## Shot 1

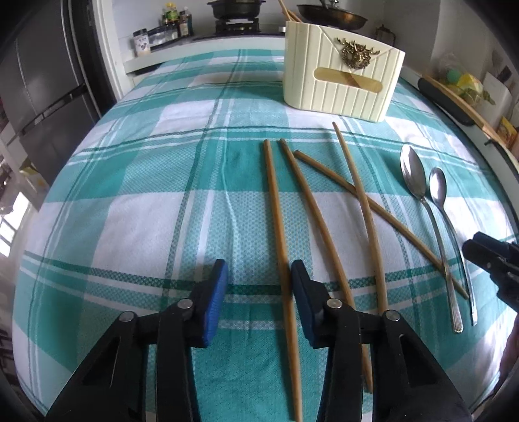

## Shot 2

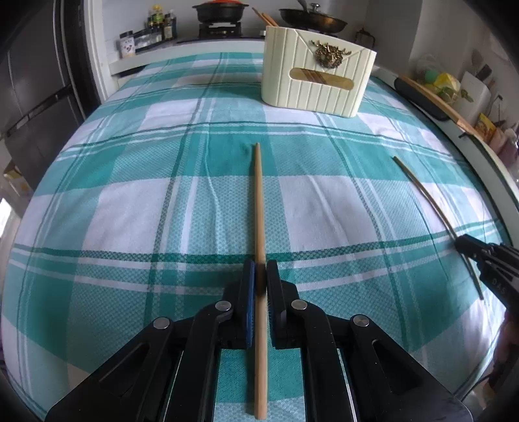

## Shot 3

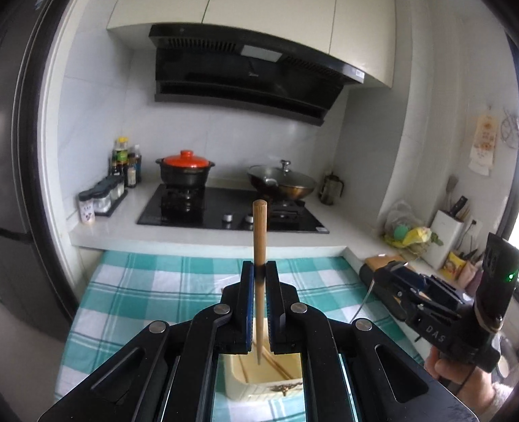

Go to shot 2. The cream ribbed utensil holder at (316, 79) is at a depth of 8.9 in.
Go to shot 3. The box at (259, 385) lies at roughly 8.7 in from the camera.
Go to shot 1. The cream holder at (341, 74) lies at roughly 7.6 in from the camera.
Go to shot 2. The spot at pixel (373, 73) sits 21.5 in from the camera.
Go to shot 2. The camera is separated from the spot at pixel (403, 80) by 17.0 in.
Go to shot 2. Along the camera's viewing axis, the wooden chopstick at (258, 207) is 6.1 in out.
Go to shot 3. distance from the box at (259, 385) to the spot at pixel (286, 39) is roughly 37.9 in
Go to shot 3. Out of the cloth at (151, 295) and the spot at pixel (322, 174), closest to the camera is the cloth at (151, 295).
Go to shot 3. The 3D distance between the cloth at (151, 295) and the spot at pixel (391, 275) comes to 20.6 in.
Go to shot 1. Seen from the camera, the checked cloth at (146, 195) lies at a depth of 6.4 in.
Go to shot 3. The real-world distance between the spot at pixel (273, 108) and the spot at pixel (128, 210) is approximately 32.3 in.
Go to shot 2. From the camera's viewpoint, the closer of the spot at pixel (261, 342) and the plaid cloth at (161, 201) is the spot at pixel (261, 342).
